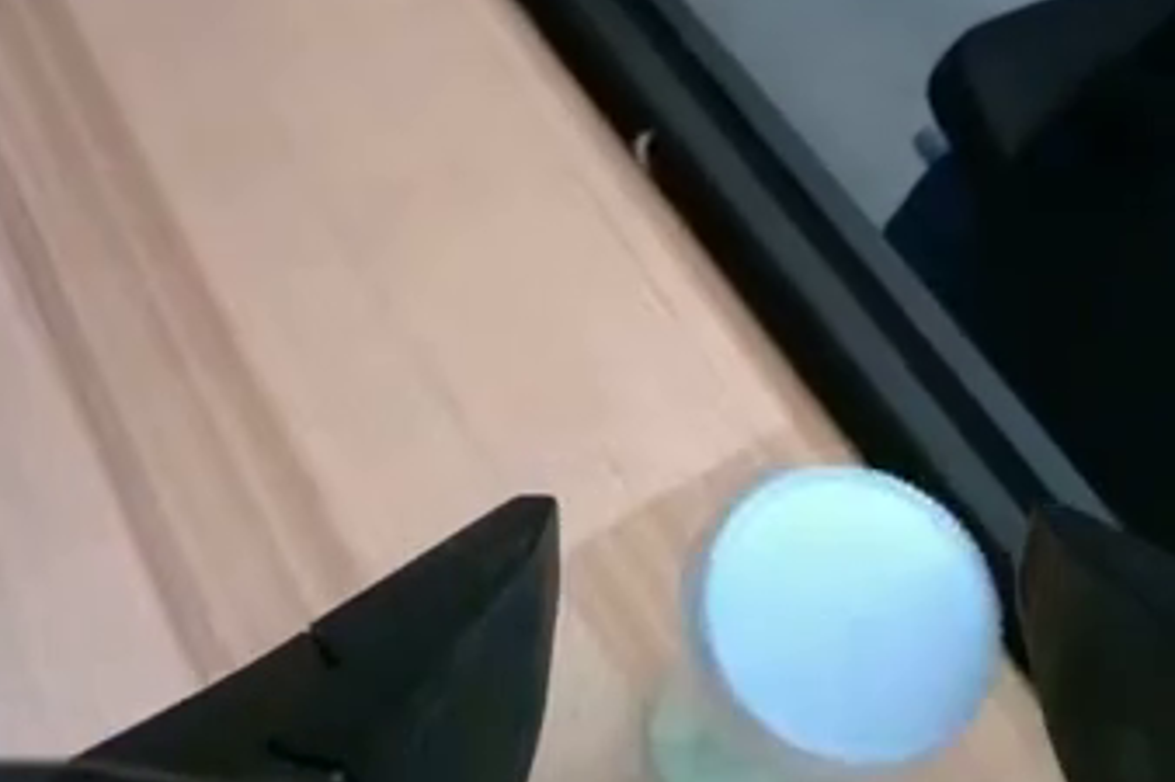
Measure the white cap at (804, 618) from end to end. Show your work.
Real size ≈ 2.6 cm
Edge pixels: (697, 618), (995, 618)
Apparent size = 995 - 697 = 298 px
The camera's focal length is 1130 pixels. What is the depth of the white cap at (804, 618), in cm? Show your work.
Distance from the camera = focal length * real size / apparent size = 1130 * 2.6 / 298 = 9.9 cm
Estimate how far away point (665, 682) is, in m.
0.155
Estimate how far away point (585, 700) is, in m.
0.153
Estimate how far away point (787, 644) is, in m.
0.095
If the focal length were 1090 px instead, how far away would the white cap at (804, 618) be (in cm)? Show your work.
Distance from the camera = focal length * real size / apparent size = 1090 * 2.6 / 298 = 9.5 cm
